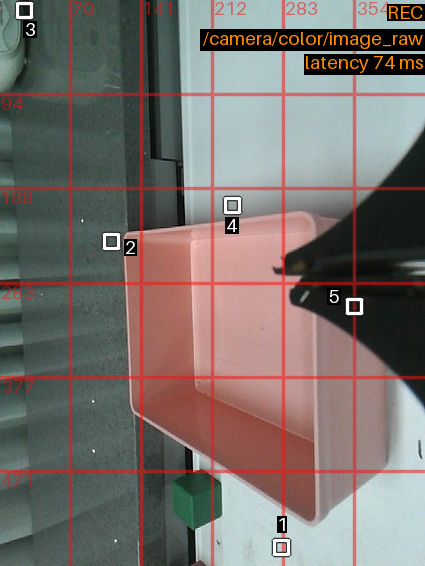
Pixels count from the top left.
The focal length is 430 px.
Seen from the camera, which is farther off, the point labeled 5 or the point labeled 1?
The point labeled 1
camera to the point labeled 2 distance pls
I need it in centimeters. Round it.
63 centimeters
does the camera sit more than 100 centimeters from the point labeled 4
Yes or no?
No
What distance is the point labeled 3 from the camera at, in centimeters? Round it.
90 centimeters
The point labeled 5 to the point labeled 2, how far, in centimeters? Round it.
58 centimeters
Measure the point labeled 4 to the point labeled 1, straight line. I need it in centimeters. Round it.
41 centimeters
